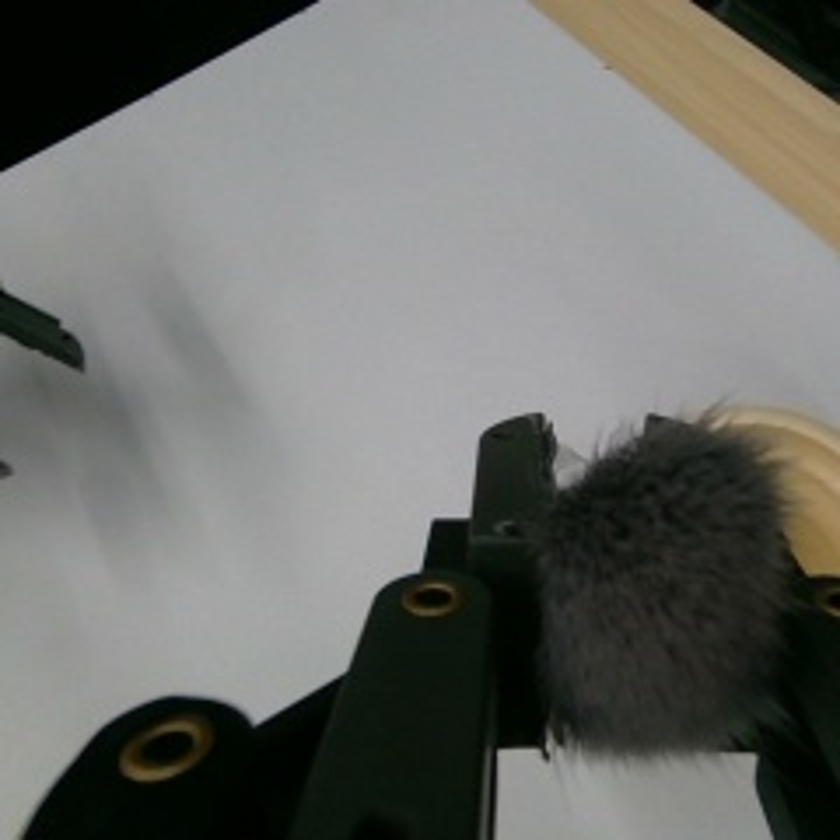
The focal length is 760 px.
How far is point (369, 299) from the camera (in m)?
0.430
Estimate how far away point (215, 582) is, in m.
0.368
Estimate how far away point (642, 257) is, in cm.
41.3
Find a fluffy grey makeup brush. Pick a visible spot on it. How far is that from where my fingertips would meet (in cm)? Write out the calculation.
Where the fingertips would meet: pixel (576, 464), depth ≈ 11.2 cm
Fluffy grey makeup brush: pixel (663, 561), depth ≈ 7.0 cm
Forward = object depth - fingertip depth = 7.0 - 11.2 = -4.2 cm
Right of the fingertips ≈ 0.5 cm
Down from the fingertips ≈ 0.7 cm
Straight-line distance = √(forward² + right² + down²) = √((-4.2)² + 0.5² + 0.7²) = 4.3 cm
